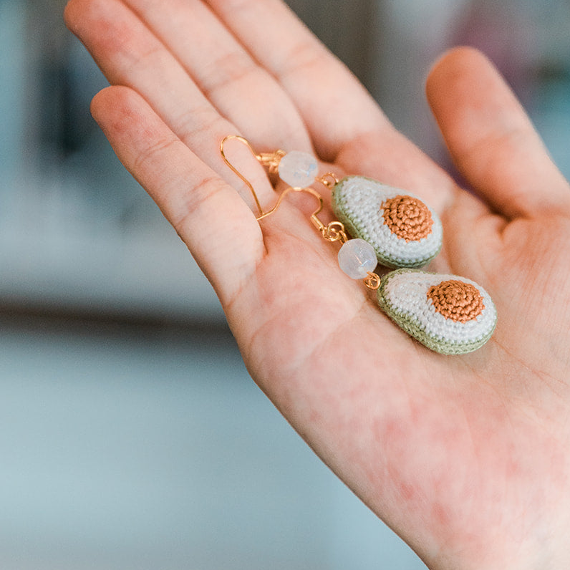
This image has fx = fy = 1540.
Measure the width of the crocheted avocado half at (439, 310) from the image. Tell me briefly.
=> Best guess: 1.6 centimetres.
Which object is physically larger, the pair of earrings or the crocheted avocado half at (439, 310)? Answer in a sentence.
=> The pair of earrings is physically larger.
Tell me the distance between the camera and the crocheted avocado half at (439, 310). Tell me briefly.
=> 32.5 centimetres or so.
